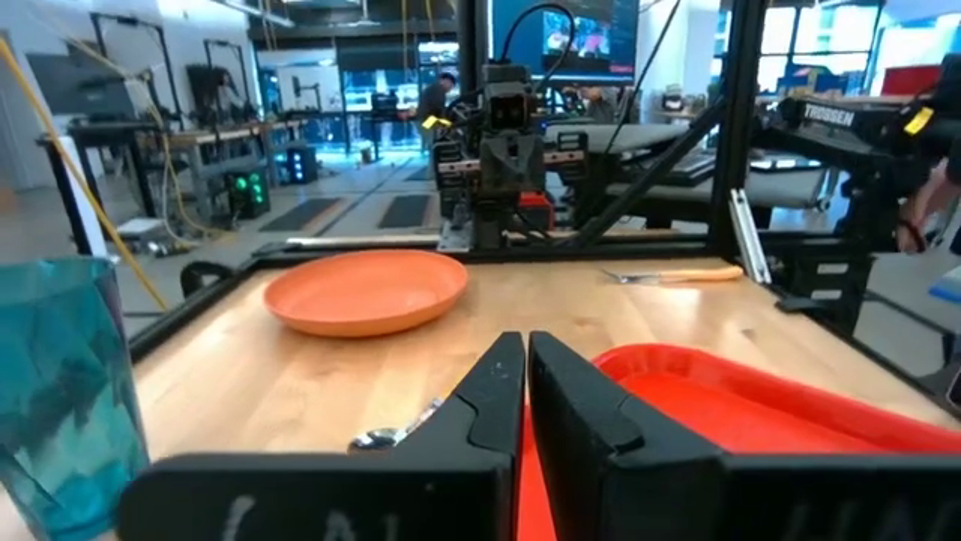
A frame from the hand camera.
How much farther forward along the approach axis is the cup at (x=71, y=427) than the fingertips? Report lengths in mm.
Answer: Around 128 millimetres to go.
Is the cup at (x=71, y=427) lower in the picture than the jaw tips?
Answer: Yes.
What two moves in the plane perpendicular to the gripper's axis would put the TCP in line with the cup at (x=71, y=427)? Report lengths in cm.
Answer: Go 24.3 centimetres left and 11.8 centimetres down.
